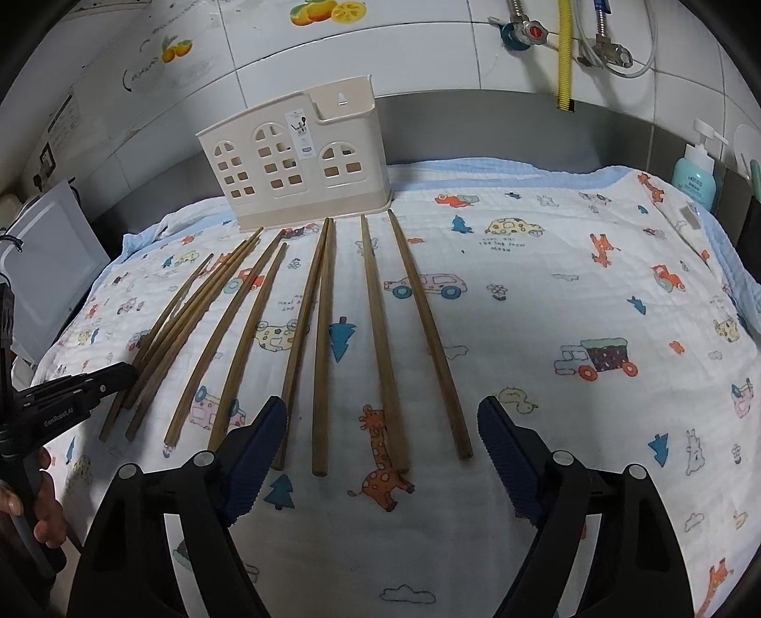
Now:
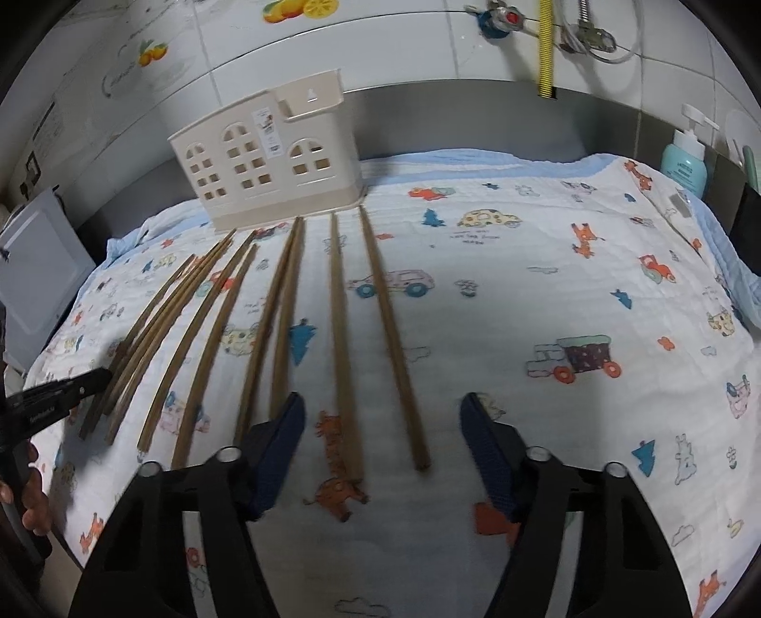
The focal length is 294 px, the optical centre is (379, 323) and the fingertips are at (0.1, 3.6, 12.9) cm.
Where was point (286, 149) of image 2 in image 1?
[318, 152]
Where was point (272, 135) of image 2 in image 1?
[305, 136]
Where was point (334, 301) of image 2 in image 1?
[371, 300]
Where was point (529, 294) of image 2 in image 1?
[554, 299]
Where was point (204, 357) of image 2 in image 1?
[238, 352]
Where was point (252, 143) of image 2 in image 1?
[284, 143]
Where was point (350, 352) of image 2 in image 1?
[391, 349]
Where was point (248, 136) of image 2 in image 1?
[281, 136]
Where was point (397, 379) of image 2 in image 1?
[438, 375]
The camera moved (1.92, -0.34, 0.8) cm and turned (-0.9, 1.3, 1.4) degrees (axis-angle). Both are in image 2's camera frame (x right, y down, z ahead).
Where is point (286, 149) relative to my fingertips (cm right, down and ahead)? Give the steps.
Same point in image 1: (318, 152)
Lens distortion: too large to triangulate
Depth by eye ≈ 22.8 cm
Right of the camera ≈ -8.7 cm
Down from the camera ≈ -16.1 cm
From the fingertips = (right, down, depth) - fingertips = (-8.7, -16.1, 22.8) - (0.1, 3.6, 12.9) = (-8.8, -19.7, 9.9) cm
Between the fingers? no
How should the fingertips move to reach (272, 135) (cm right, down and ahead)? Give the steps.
Same point in image 1: (305, 136)
Lens distortion: too large to triangulate
Depth by eye ≈ 21.5 cm
Right of the camera ≈ -9.8 cm
Down from the camera ≈ -17.3 cm
From the fingertips = (right, down, depth) - fingertips = (-9.8, -17.3, 21.5) - (0.1, 3.6, 12.9) = (-9.9, -20.9, 8.6) cm
Between the fingers? no
